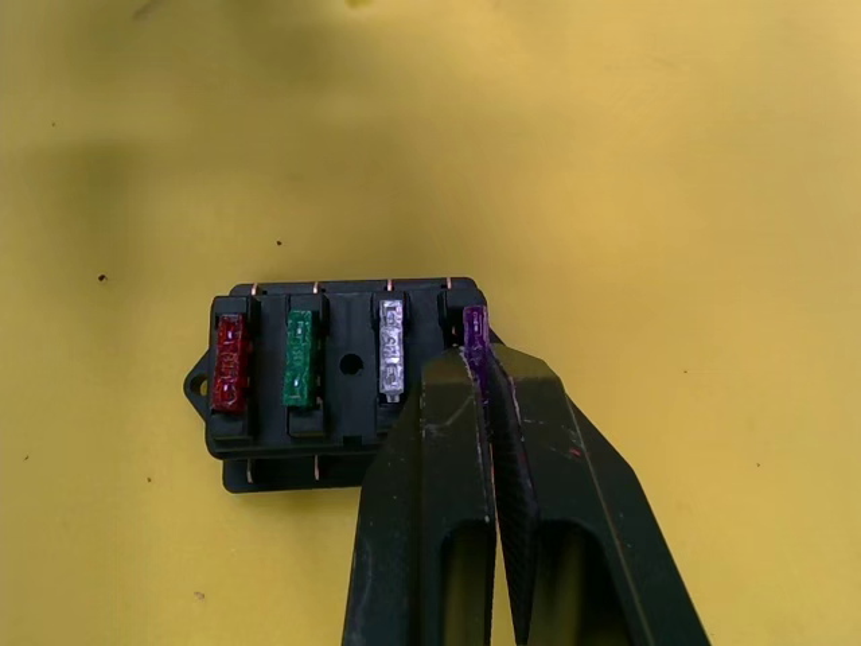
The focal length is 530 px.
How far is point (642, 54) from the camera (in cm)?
18.5
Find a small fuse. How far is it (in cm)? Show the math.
Position in the image: (390, 308)
Edge pixels: (392, 300), (392, 401)
Span in the image = 401 - 300 = 101 px
True span ≈ 2.3 cm
Depth = focal length · true span / span in the image = 530 · 2.3 / 101 = 12.1 cm
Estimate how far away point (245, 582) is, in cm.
12.7
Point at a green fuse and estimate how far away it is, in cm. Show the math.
Position in the image: (300, 380)
Edge pixels: (299, 310), (299, 407)
Span in the image = 407 - 310 = 97 px
True span ≈ 2.2 cm
Depth = focal length · true span / span in the image = 530 · 2.2 / 97 = 12.0 cm
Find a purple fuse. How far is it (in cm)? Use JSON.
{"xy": [476, 329], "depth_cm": 10.7}
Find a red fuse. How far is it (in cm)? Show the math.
Position in the image: (232, 353)
Edge pixels: (226, 412), (236, 316)
Span in the image = √((236 - 226)² + (412 - 316)²) = 97 px
True span ≈ 2.2 cm
Depth = focal length · true span / span in the image = 530 · 2.2 / 97 = 12.0 cm
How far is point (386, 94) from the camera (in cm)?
16.9
